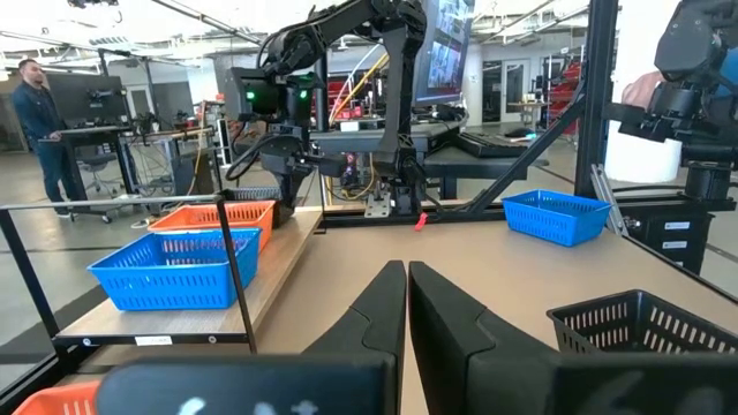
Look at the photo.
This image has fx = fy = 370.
To line the gripper up with the black basket seen at (626, 322), it needs to move 24.1 centimetres to the right.
Relative to the camera, the black basket seen at (626, 322) sits at a depth of 36.5 centimetres.
Per the wrist feed, pointing the jaws at the black basket seen at (626, 322) needs a move down.
